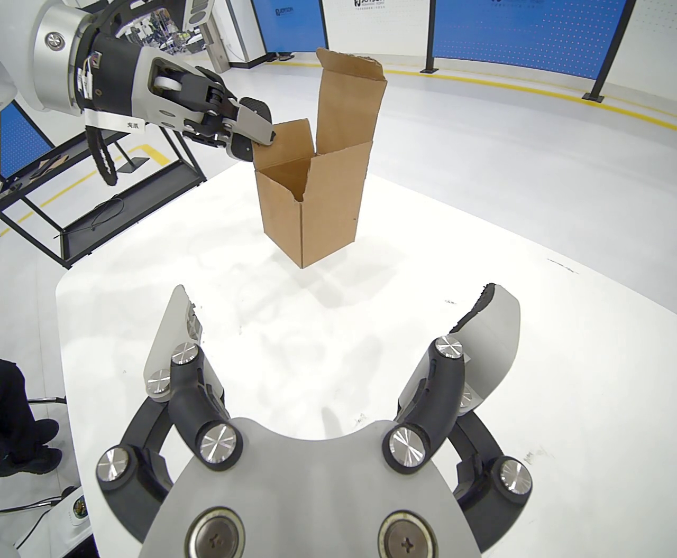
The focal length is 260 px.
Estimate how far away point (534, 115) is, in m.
1.697
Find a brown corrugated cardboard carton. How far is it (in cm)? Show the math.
Location: (309, 192)
Edge pixels: (291, 258), (333, 51)
Span in pixels = sqrt((333 - 291)**2 + (258 - 51)**2) = 211 px
Actual span ~ 20.6 cm
Depth = focal length * actual span / span in pixels = 260 * 20.6 / 211 = 25.4 cm
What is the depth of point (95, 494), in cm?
25.1
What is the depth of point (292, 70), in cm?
321.0
